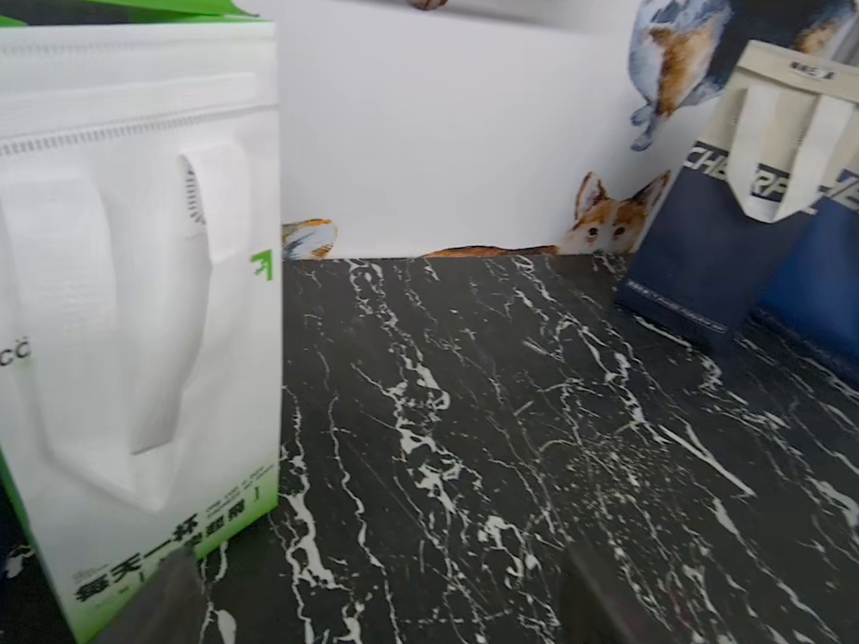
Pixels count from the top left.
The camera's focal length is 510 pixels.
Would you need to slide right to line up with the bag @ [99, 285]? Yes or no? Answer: no
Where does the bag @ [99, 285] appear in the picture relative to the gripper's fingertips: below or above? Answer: above
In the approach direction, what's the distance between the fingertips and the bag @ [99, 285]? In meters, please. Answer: approx. 0.085 meters
